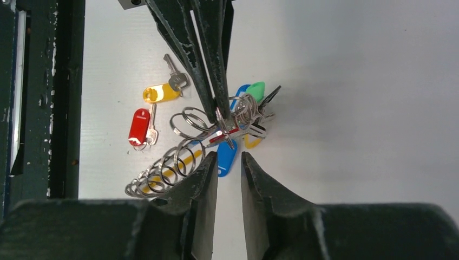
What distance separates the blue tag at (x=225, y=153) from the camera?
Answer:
It's 10.9 inches away.
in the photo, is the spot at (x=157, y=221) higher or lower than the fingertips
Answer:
In the photo, the spot at (x=157, y=221) appears lower than the fingertips.
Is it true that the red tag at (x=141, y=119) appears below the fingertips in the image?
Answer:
No.
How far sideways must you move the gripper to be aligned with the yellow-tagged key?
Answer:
Should be 3.6 inches left.
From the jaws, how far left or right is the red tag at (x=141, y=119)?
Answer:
About 4.4 inches left.
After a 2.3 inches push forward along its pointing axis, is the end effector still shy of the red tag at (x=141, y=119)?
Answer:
yes
